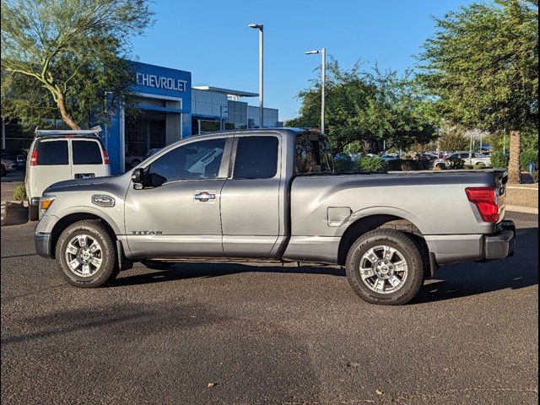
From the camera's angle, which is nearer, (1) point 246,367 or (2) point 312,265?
(1) point 246,367

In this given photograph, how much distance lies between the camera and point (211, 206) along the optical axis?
6.45 metres

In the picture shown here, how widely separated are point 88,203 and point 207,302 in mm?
1916

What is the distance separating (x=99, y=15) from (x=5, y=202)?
6.79 m

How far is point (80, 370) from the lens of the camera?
13.4ft

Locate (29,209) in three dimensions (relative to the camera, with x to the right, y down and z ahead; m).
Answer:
(-5.06, 0.15, 12.42)

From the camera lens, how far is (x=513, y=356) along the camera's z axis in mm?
4508

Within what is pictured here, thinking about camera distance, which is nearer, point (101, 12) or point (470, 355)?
point (470, 355)

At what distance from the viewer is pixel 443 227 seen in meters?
5.89

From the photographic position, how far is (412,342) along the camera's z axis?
4.84 m

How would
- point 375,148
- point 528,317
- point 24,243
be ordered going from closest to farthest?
point 528,317 → point 24,243 → point 375,148

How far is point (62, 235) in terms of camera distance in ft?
22.6

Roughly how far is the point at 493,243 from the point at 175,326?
10.4ft

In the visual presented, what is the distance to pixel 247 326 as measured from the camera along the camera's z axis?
17.4ft

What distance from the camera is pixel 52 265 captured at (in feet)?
26.5

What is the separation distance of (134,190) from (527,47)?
1289 centimetres

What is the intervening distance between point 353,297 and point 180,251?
1970 mm

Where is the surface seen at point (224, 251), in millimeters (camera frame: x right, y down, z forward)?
(-505, 542, 6461)

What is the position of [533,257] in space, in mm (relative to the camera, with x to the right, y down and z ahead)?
(3852, 807, 8602)

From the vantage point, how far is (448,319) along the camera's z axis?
5527 mm

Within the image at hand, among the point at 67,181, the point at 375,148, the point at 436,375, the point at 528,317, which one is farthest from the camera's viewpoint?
the point at 375,148

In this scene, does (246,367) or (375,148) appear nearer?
(246,367)

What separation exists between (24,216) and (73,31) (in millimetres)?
7367
